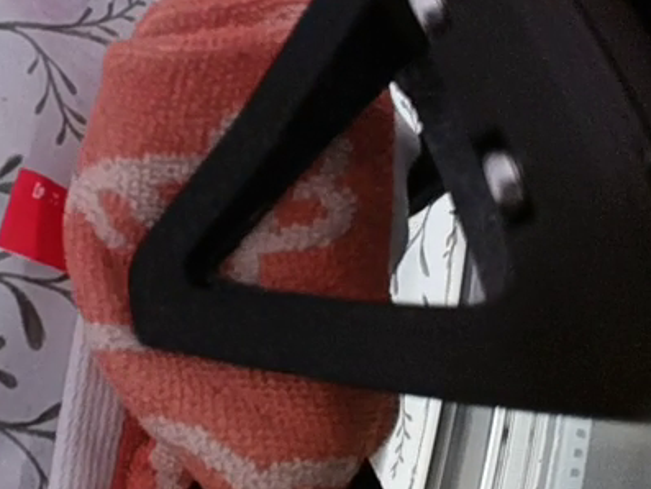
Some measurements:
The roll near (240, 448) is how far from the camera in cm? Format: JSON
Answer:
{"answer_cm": 7.3}
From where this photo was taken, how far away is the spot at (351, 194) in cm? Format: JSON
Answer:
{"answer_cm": 8.6}
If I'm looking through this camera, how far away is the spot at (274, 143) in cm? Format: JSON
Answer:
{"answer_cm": 7.1}
